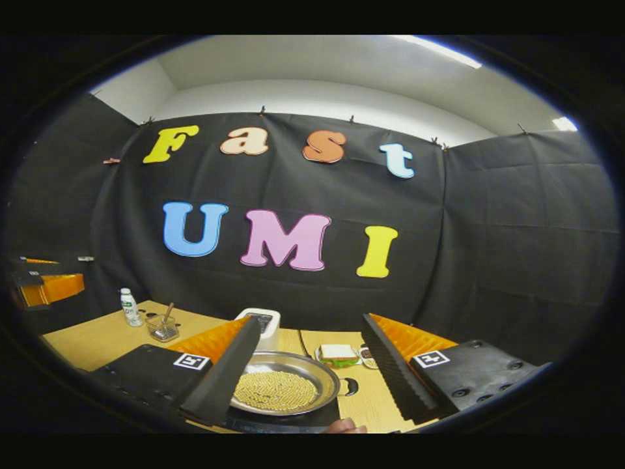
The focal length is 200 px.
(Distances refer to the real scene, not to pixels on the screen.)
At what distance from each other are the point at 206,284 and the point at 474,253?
4.234 feet

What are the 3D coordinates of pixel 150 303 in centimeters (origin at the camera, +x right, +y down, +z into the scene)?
(-86.2, 38.4, 68.3)

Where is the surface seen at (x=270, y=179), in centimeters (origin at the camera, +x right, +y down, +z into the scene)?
(-18.0, -27.4, 81.5)

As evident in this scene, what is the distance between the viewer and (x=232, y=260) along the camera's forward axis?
79.3 centimetres

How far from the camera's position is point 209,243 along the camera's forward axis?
78.8cm

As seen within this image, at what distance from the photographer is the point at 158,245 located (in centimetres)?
74.5

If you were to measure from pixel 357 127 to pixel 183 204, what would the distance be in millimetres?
964

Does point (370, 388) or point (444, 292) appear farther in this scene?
point (444, 292)

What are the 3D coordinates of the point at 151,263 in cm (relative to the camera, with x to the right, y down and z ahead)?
(-83.6, 14.5, 73.6)

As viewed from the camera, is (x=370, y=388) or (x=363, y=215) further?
(x=363, y=215)

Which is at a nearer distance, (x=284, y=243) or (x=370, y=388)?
(x=370, y=388)

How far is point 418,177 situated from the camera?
877 millimetres

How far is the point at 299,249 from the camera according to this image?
32.26 inches

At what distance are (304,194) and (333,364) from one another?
741 millimetres

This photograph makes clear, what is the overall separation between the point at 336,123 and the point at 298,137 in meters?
0.23

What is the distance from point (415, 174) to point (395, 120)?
1.430 ft

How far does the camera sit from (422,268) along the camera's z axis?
880mm

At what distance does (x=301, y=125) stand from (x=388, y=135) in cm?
46.3

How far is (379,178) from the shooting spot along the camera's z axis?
33.76 inches

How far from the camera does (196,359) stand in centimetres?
5.8

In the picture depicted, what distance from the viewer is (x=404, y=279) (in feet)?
2.85
